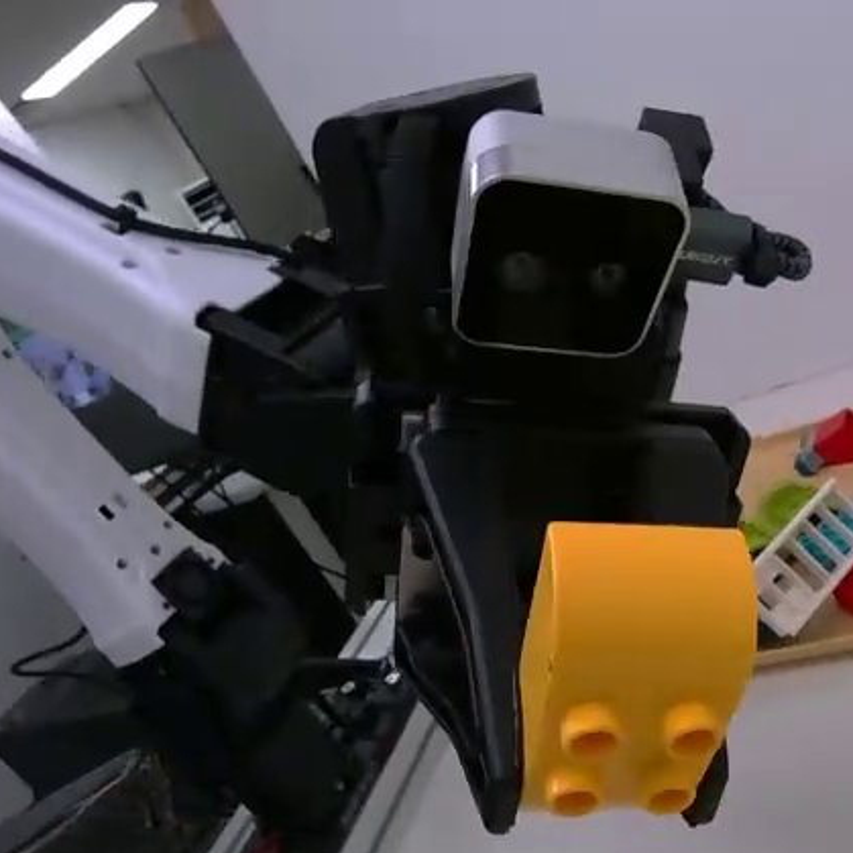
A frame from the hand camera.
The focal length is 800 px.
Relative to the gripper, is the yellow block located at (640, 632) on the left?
no
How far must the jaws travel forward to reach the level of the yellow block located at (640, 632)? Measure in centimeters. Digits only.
2.3
